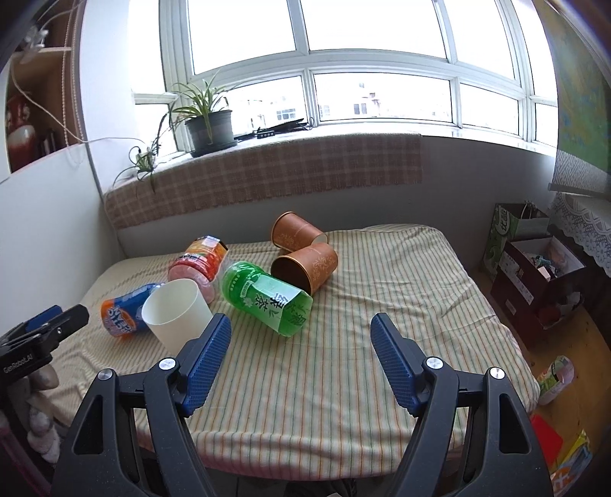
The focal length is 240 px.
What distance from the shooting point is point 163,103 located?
0.913m

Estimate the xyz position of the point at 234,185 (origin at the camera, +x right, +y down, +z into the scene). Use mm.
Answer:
(-162, -171, 549)

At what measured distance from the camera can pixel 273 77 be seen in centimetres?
98.3

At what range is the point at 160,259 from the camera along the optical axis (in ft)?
1.694

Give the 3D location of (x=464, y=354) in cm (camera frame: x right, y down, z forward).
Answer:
(19.0, 11.6, 20.6)

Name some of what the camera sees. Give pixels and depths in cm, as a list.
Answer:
- striped tabletop (344,382): 22.1 cm
- green bottle (267,296): 26.9 cm

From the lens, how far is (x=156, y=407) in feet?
0.163

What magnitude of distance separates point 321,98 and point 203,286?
1.193 metres

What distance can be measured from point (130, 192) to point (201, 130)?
28.1 cm

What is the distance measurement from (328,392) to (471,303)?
23.3 cm

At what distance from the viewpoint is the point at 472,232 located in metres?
0.595

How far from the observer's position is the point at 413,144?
47.5 centimetres

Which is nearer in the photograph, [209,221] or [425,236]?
[425,236]

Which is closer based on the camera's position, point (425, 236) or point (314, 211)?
point (425, 236)

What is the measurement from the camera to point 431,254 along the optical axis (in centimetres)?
37.6

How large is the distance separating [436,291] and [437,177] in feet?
1.200

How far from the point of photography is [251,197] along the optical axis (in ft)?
1.849

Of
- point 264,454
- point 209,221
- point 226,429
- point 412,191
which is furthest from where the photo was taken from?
point 209,221
